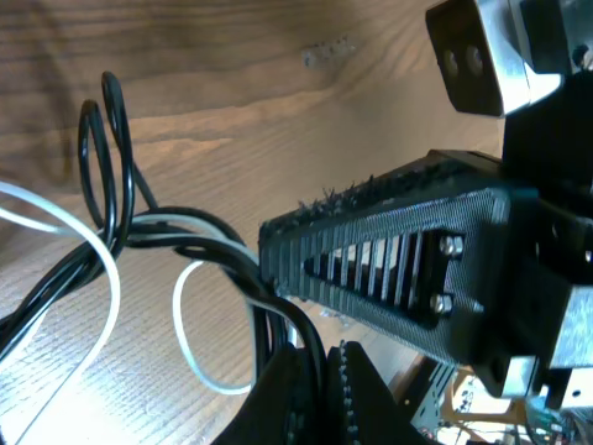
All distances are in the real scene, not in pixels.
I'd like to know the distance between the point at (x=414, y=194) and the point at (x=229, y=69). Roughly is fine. 8 inches
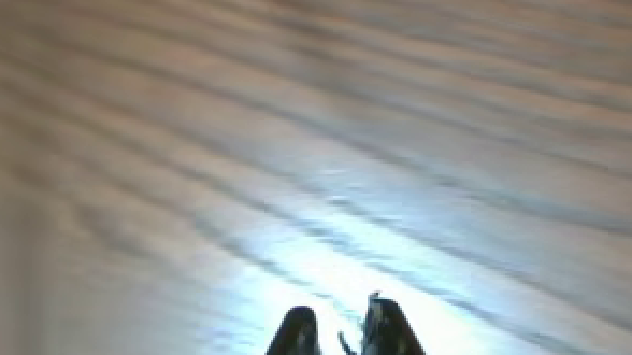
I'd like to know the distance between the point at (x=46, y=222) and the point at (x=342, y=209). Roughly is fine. 4 inches
